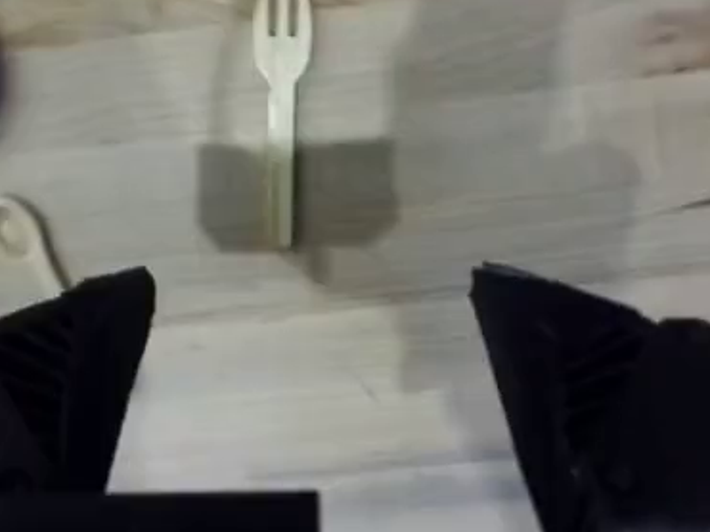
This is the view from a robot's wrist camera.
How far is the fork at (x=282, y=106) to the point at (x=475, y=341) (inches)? 5.6 inches
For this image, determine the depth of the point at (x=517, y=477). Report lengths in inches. 14.3 inches
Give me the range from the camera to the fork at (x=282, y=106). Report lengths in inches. 12.0 inches
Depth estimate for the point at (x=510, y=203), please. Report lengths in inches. 12.6 inches
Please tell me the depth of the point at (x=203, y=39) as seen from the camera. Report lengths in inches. 11.7 inches
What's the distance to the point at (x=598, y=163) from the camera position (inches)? 12.4 inches
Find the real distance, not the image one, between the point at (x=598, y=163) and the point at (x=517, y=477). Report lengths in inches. 6.3 inches
